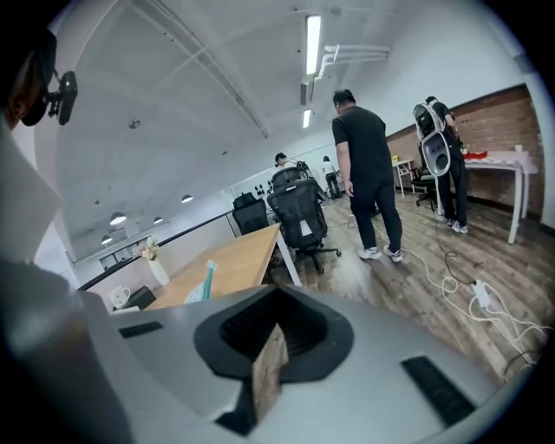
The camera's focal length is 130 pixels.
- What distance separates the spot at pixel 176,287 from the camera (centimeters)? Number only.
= 56.4
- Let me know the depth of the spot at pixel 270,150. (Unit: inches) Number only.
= 195.3
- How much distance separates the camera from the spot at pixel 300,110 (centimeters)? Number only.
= 360.3
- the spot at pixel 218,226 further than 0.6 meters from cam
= Yes
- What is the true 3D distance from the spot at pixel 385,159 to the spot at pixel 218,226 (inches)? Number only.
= 72.9
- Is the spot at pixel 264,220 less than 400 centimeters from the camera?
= Yes
